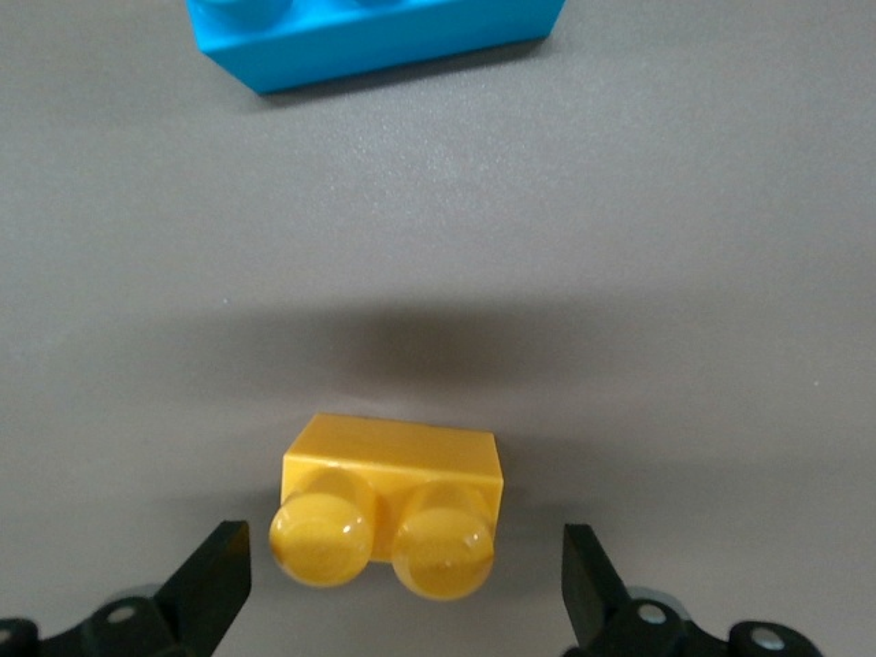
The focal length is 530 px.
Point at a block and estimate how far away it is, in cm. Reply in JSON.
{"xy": [403, 493], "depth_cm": 14.9}
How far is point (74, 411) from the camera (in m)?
0.182
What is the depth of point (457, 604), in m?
0.196
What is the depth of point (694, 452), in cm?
18.5
